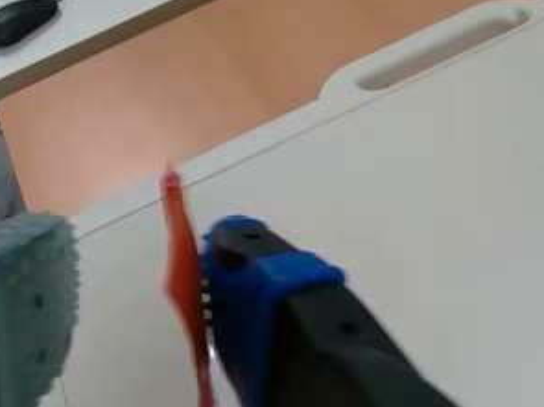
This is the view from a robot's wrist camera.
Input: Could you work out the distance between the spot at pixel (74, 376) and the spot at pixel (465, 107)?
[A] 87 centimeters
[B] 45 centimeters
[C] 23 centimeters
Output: [C] 23 centimeters
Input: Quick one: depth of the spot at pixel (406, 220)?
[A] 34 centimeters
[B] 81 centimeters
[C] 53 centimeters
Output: [A] 34 centimeters
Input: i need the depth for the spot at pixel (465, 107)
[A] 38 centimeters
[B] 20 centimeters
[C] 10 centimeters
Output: [A] 38 centimeters
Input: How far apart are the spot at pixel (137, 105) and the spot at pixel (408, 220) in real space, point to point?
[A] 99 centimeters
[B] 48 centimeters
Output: [B] 48 centimeters
